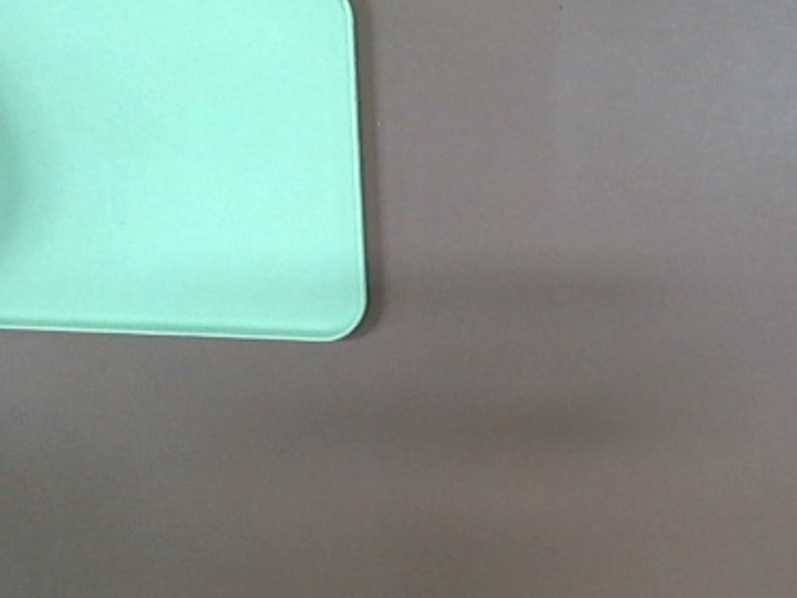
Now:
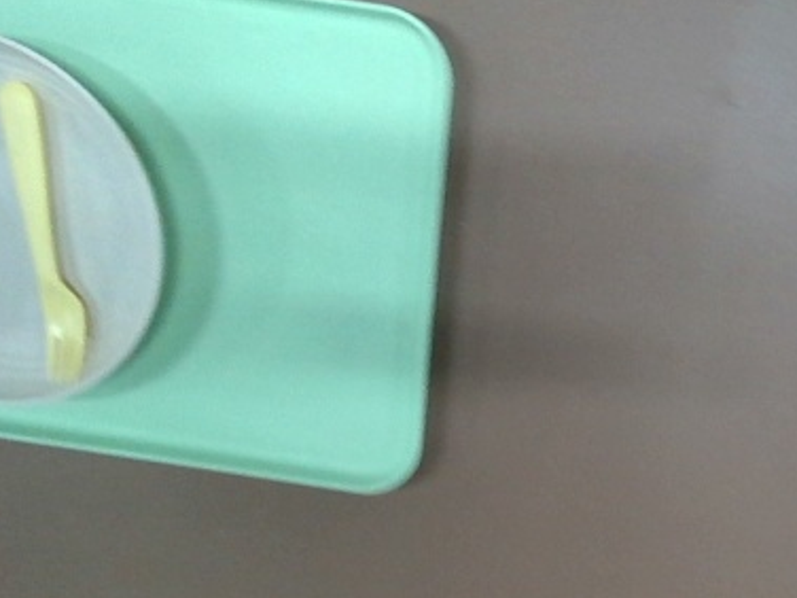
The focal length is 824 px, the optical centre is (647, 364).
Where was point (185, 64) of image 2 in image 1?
[166, 31]
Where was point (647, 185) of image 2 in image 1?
[506, 75]
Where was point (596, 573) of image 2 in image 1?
[513, 390]
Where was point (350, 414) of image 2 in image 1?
[312, 282]
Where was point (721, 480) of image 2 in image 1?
[597, 301]
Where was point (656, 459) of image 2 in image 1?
[544, 289]
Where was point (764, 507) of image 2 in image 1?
[633, 319]
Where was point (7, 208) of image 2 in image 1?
[51, 155]
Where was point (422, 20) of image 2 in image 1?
out of view
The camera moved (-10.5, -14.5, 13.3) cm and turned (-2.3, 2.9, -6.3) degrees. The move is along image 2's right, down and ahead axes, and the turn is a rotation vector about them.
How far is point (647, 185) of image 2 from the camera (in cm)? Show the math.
Match in image 1: (506, 75)
Lens distortion: small
With the camera's turn undone = (506, 75) rotated by (2.3, -2.9, 6.3) degrees = (496, 18)
Parallax in y = 18 - 185 = -167 px
Pixels from centre = 18 - 364 = -346 px
Depth = (focal length × move down - pixels from centre × move ahead) / parallax = (824 × (-14.5) - (-346) × 13.3) / (-167) = (-11948 - (-4601.8)) / (-167) = -7346.2 / (-167) = 44.0 cm
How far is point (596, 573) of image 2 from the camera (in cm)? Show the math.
Match in image 1: (513, 390)
Lens distortion: small
With the camera's turn undone = (513, 390) rotated by (2.3, -2.9, 6.3) degrees = (470, 340)
Parallax in y = 340 - 573 = -233 px
Pixels from centre = 340 - 364 = -24 px
Depth = (focal length × move down - pixels from centre × move ahead) / parallax = (824 × (-14.5) - (-24) × 13.3) / (-233) = (-11948 - (-319.2)) / (-233) = -11628.8 / (-233) = 49.9 cm
